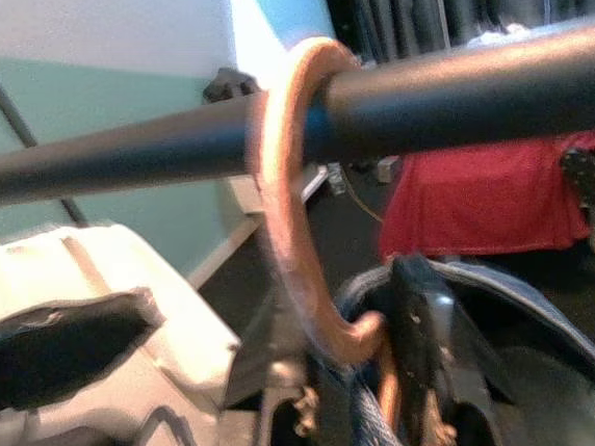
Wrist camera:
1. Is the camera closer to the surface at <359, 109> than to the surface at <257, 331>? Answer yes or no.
No.
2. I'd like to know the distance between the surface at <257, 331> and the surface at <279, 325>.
0.004 metres.
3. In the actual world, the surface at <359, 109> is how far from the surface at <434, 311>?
0.048 metres.
